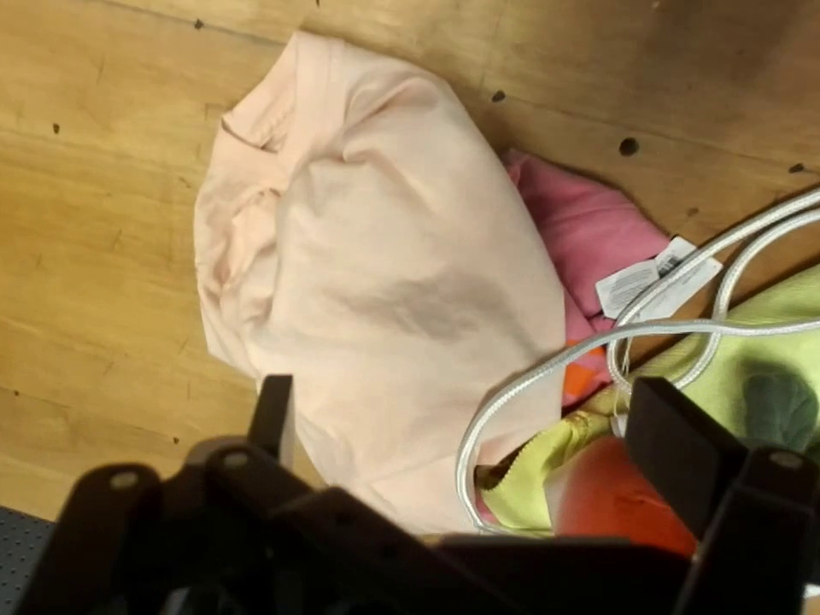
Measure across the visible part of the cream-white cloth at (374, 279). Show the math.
True size ≈ 20.0 cm
Endpoints: (199, 191), (536, 360)
Size in pixels = sqrt((536 - 199)^2 + (360 - 191)^2) = 377 px
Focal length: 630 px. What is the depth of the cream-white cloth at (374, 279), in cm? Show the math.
Depth = focal length * true size / size in pixels = 630 * 20.0 / 377 = 33.4 cm
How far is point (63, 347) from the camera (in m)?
0.465
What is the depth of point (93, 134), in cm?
37.3
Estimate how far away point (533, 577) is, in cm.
8.8
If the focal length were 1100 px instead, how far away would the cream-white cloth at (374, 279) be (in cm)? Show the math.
Depth = focal length * true size / size in pixels = 1100 * 20.0 / 377 = 58.4 cm
